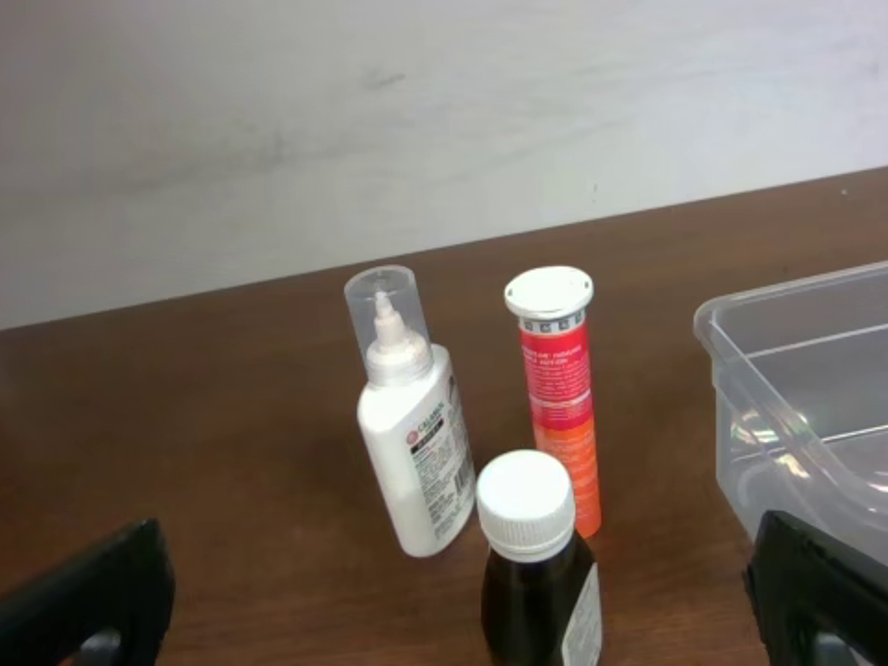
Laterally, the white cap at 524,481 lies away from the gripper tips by 2 centimeters to the right.
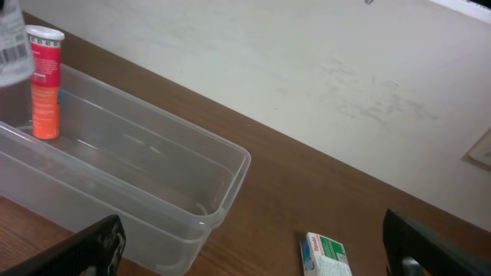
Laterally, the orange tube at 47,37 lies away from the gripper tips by 22 centimeters to the left.
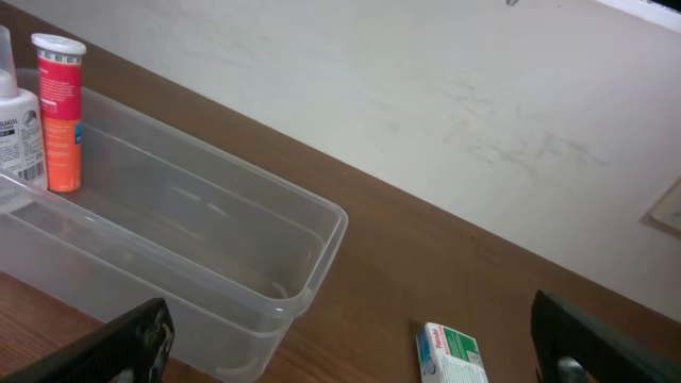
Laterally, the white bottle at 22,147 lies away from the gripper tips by 25 centimeters to the left.
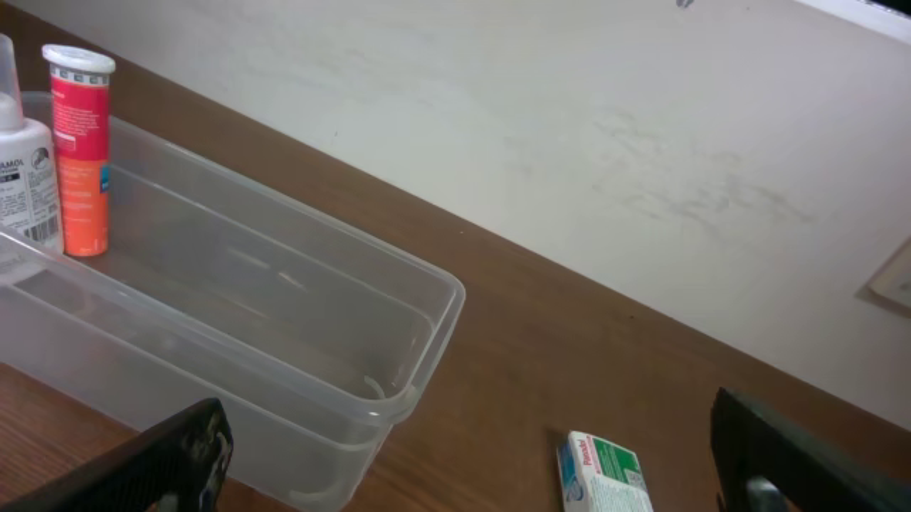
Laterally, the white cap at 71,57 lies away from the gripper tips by 23 centimeters to the left.
